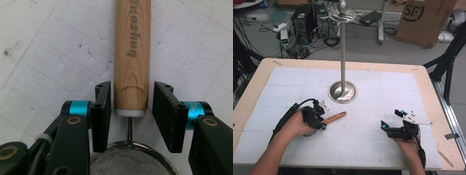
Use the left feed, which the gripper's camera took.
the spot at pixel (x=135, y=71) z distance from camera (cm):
8.5
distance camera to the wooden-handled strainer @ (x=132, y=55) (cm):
8.5
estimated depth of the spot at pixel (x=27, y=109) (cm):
11.3
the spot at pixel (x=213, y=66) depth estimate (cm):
11.5
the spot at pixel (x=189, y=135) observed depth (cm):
9.8
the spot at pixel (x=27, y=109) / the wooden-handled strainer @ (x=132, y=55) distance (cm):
8.4
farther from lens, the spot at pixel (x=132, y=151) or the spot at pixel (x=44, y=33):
spot at pixel (x=44, y=33)
